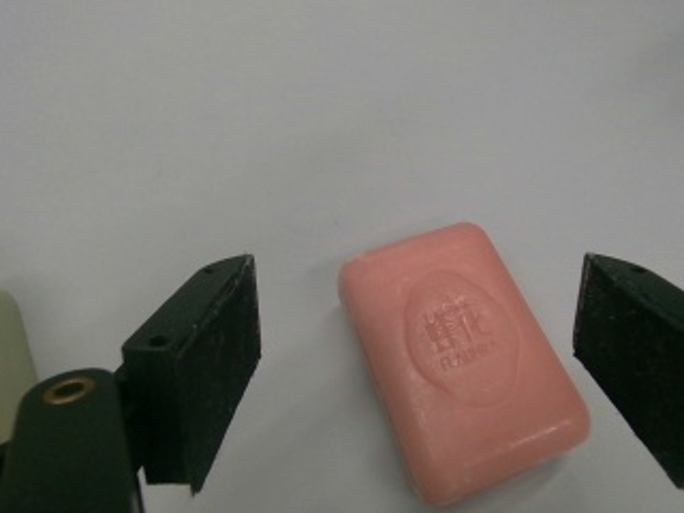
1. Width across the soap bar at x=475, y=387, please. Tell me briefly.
The soap bar at x=475, y=387: about 2.0 inches.
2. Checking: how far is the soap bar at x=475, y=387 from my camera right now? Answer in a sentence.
The soap bar at x=475, y=387 sits about 4.9 inches away.
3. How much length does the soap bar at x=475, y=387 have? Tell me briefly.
close to 2.8 inches
